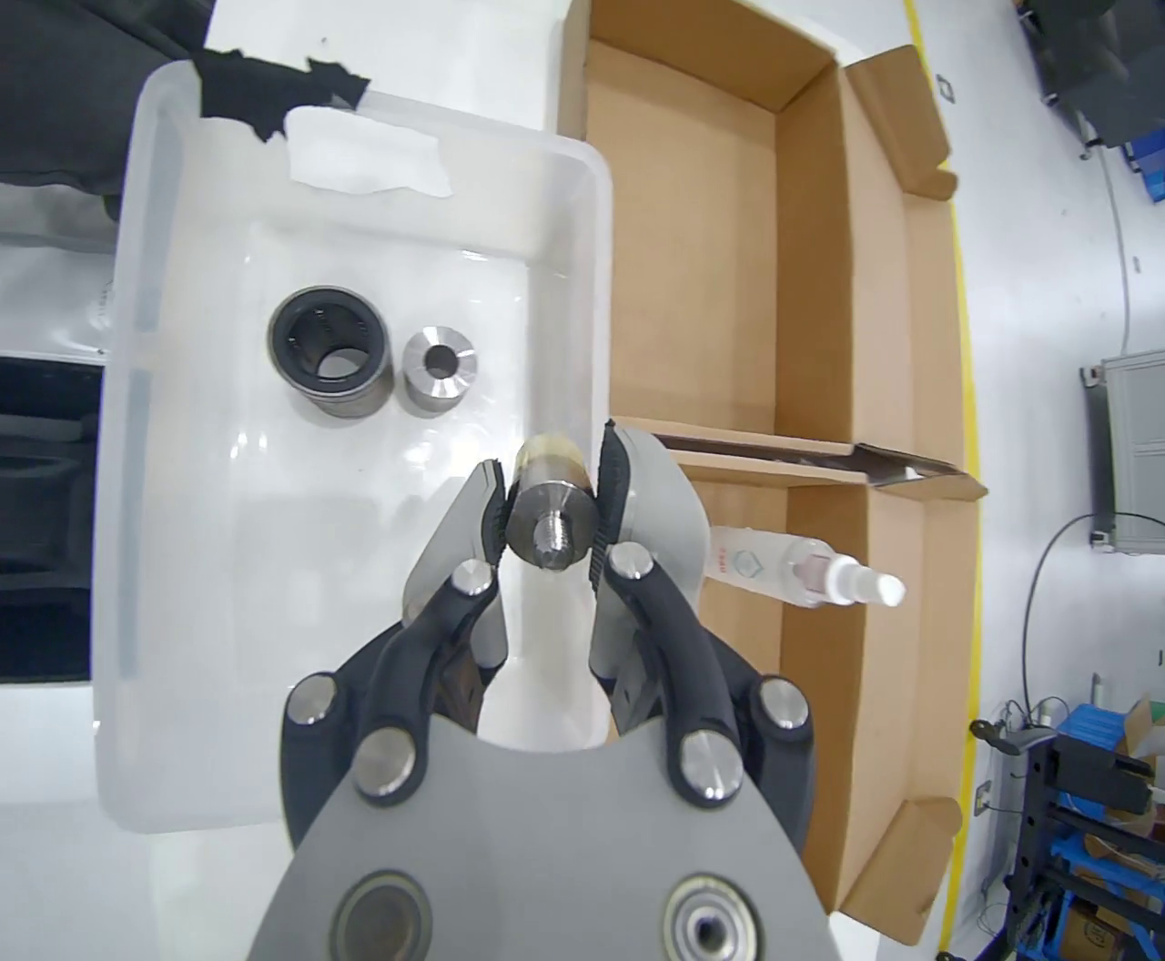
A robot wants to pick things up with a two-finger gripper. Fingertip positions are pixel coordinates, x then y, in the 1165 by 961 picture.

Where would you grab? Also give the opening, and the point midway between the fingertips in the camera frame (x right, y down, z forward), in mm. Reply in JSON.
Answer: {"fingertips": [[425, 311], [456, 432]], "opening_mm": 73, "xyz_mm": [-77, -54, 258]}

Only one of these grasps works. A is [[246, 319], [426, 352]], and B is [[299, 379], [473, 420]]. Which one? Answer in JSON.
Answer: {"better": "A", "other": "finger_hits_object"}

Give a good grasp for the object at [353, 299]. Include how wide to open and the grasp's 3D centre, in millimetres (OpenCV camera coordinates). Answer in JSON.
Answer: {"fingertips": [[259, 392], [405, 313]], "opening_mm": 82, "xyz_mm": [-121, -58, 222]}

